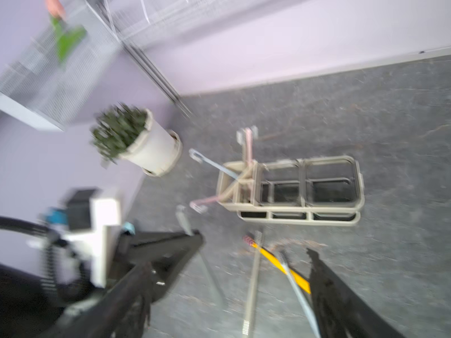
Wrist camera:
[INFO] sideways offset of the grey toothbrush seen at (306, 306) from fingertips (cm; use signs: + is right): 12
[INFO] fingertip approach distance the grey toothbrush seen at (306, 306) (cm): 12
[INFO] vertical error from the gripper's centerline to the grey toothbrush seen at (306, 306), wrist view (cm; count up as positive): -25
